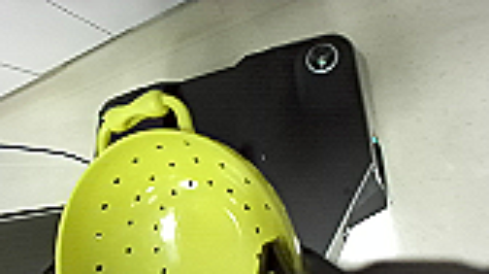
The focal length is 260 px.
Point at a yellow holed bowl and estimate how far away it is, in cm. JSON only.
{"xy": [176, 208], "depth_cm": 15.8}
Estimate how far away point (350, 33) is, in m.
0.714
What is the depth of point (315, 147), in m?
0.434
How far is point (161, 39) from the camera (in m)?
0.996
